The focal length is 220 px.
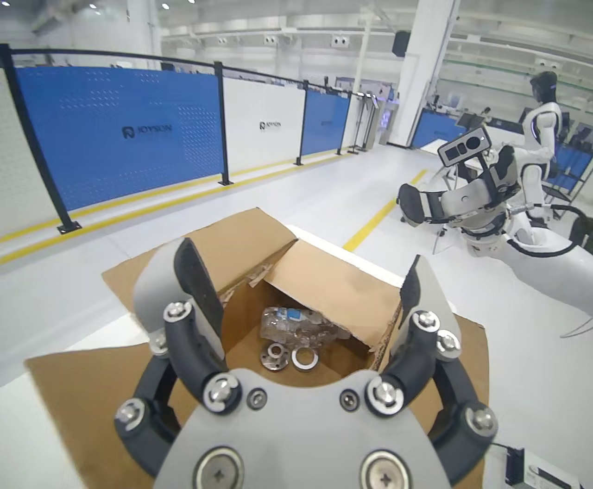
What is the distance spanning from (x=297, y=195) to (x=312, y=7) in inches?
276.57

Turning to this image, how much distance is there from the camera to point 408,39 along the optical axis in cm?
525.7

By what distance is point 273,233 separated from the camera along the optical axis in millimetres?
464

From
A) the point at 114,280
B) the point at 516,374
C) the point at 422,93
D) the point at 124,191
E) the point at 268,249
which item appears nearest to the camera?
the point at 114,280

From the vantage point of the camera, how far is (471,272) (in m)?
1.779

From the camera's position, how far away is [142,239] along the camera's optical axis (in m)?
1.579

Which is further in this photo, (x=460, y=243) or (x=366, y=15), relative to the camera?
(x=366, y=15)

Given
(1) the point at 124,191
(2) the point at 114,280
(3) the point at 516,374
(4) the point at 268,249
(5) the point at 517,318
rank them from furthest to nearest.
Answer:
(1) the point at 124,191
(5) the point at 517,318
(3) the point at 516,374
(4) the point at 268,249
(2) the point at 114,280

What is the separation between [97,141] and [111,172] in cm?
23.1

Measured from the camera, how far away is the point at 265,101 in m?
2.549

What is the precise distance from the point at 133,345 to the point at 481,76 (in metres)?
9.585

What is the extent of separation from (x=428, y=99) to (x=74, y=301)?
7930 mm

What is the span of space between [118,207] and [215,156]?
3.389 feet

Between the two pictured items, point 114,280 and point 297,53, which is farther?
point 297,53

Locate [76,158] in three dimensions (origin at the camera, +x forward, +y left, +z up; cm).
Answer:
(144.6, 158.8, 60.4)

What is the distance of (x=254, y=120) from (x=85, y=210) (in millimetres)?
1879

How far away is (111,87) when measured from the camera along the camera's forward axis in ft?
4.717

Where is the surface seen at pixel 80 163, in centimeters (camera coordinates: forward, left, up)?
(148.2, 158.7, 57.6)

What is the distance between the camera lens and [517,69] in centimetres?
554.9

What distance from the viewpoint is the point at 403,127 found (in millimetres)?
5896

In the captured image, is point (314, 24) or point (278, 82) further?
point (314, 24)

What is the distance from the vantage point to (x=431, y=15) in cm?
453.2

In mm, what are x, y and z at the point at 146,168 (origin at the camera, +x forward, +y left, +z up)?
(1851, 1349, 652)
